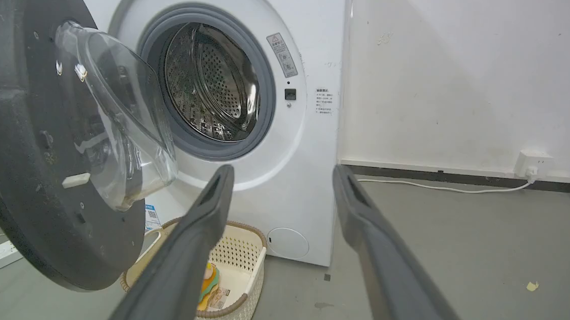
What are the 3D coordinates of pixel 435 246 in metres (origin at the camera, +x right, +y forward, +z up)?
(0.448, 0.748, -0.258)

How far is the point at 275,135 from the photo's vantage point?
539 mm

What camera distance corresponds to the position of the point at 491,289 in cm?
61.7

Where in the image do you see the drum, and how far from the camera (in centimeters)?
(212, 89), 91.1 centimeters

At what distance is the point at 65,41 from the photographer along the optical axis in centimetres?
27.6

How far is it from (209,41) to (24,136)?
2.194 feet

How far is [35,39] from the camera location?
218 mm

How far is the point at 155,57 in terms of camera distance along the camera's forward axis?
557mm

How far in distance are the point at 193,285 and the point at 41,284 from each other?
0.962 meters

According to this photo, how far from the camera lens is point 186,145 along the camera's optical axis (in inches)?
24.47

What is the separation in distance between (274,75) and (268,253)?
47.6 centimetres

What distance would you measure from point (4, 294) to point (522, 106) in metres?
1.719

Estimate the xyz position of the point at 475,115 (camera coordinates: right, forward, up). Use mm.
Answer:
(677, 888, 159)

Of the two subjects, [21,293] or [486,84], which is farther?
[486,84]

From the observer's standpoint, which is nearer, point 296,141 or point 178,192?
point 296,141

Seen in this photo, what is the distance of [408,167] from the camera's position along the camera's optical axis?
3.374 feet

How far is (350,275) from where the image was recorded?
2.215ft

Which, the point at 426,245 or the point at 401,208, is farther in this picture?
the point at 401,208
